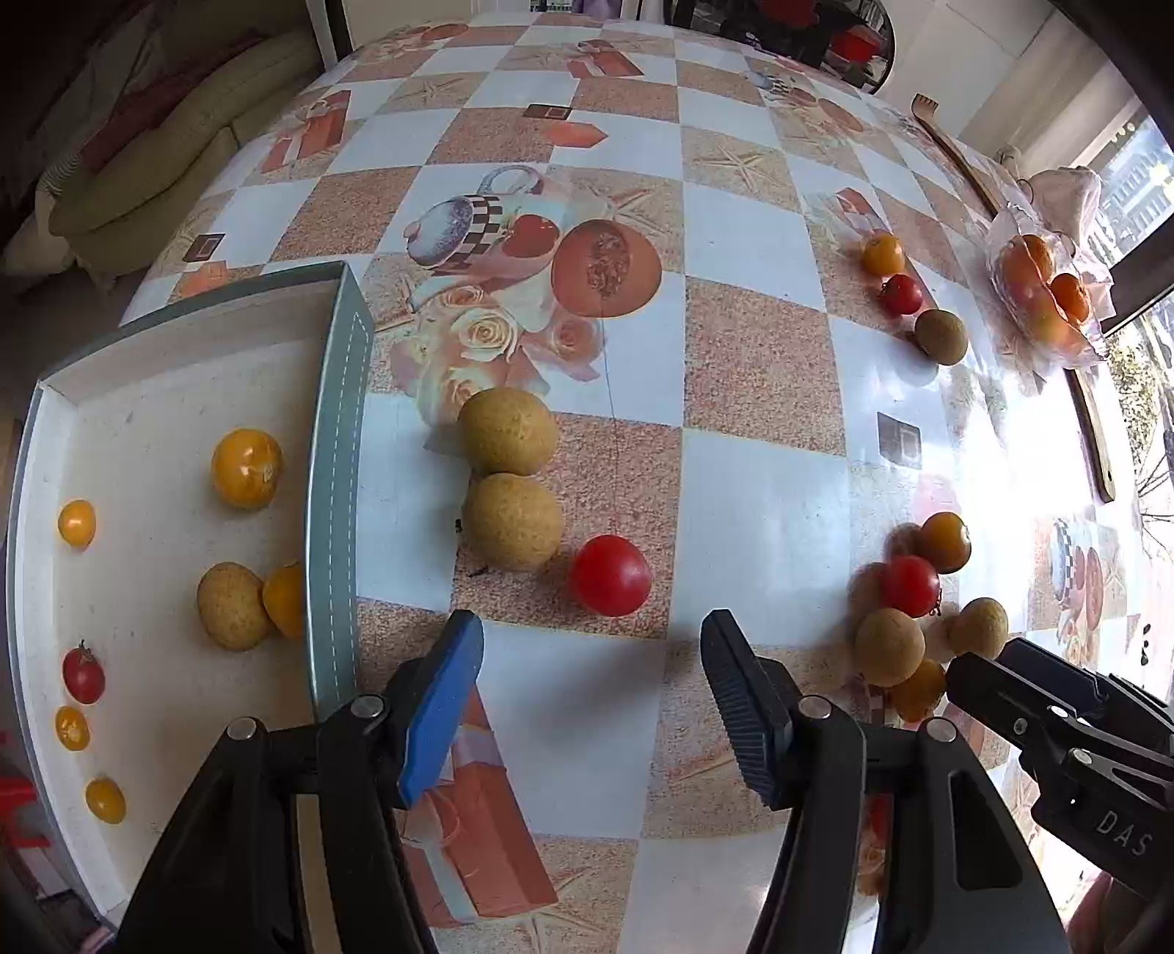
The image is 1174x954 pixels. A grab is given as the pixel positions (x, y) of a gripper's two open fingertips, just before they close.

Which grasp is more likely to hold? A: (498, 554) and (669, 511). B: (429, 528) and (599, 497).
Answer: B

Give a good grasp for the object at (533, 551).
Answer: [[429, 498], [599, 481]]

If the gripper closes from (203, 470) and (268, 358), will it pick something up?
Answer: No

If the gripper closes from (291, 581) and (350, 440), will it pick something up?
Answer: No

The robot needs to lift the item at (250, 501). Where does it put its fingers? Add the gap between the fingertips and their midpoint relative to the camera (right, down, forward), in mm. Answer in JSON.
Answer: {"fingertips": [[230, 541], [289, 414]], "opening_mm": 47, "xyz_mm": [-108, -8, 118]}

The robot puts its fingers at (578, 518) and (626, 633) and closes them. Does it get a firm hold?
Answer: No

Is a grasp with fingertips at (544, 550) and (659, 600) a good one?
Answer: No

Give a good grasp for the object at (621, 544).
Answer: [[575, 633], [628, 520]]

